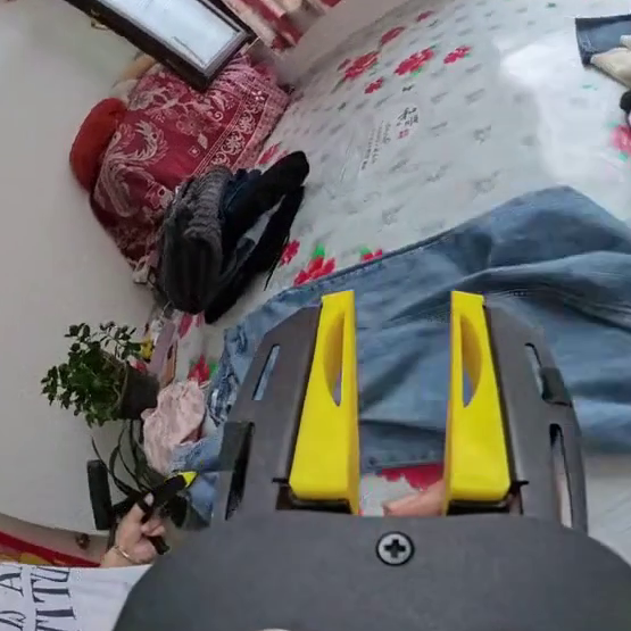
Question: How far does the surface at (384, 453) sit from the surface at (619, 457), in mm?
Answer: Roughly 295 millimeters.

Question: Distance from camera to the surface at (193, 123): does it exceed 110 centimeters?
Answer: yep

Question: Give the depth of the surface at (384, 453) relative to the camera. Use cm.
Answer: 41.5 centimeters from the camera.

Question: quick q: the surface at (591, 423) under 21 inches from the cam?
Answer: yep

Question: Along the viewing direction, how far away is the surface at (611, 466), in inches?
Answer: Its depth is about 7.9 inches.

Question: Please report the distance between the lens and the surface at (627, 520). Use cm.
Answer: It's roughly 16.7 centimeters from the lens.

